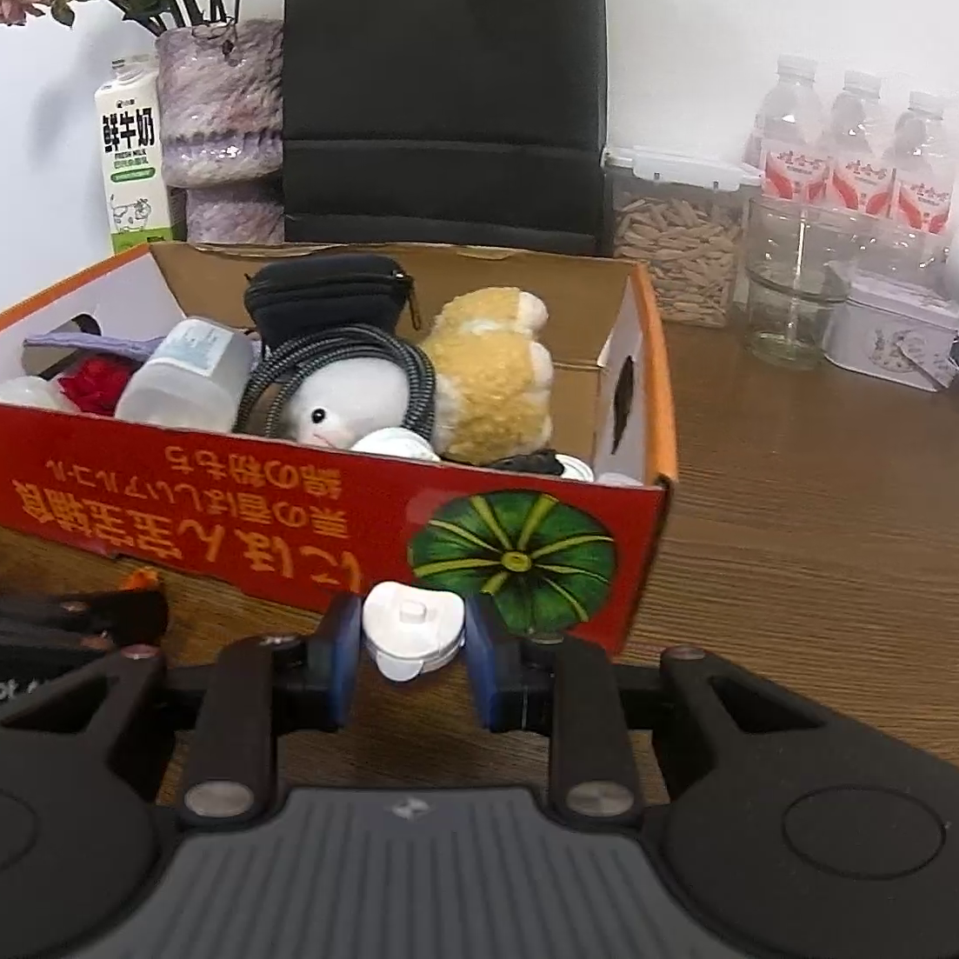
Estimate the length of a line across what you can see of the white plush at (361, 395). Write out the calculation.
Actual size ≈ 5.7 cm
Opposite edges: (287, 429), (405, 376)
Size in the image = sqrt((405 - 287)^2 + (429 - 376)^2) = 129 px
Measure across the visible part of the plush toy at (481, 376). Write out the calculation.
Actual size ≈ 5.0 cm
Opposite edges: (436, 382), (552, 369)
Size in the image = sqrt((552 - 436)^2 + (382 - 369)^2) = 117 px
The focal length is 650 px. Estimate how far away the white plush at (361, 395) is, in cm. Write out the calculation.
Distance from the camera = focal length * actual size / size in the image = 650 * 5.7 / 129 = 28.7 cm
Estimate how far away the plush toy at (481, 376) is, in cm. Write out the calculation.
Distance from the camera = focal length * actual size / size in the image = 650 * 5.0 / 117 = 27.8 cm
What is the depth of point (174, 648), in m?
0.20
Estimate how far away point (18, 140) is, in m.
0.70
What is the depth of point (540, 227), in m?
0.45
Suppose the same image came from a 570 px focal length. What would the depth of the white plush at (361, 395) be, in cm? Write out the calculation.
Distance from the camera = focal length * actual size / size in the image = 570 * 5.7 / 129 = 25.2 cm
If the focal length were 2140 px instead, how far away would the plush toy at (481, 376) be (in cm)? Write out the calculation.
Distance from the camera = focal length * actual size / size in the image = 2140 * 5.0 / 117 = 91.5 cm
